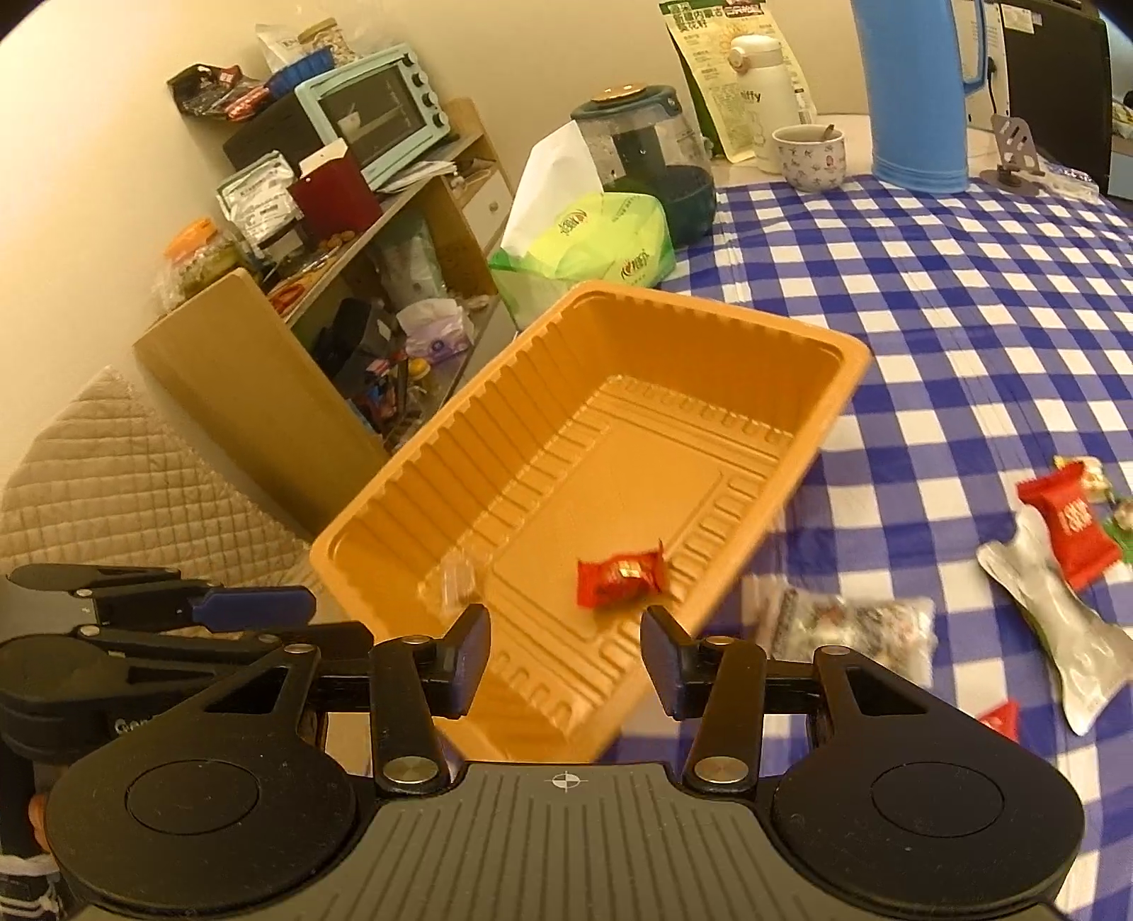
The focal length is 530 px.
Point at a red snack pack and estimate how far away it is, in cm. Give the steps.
Position in the image: (623, 577)
Endpoints: (576, 586), (664, 565)
Apparent span = sqrt((664 - 576)^2 + (586 - 565)^2) = 90 px
True span ≈ 4.6 cm
Depth = focal length * true span / apparent span = 530 * 4.6 / 90 = 27.1 cm
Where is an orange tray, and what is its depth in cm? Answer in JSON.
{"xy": [639, 420], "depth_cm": 35.2}
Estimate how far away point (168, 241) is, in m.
0.74
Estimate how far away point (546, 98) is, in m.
1.05
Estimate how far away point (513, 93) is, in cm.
104.8
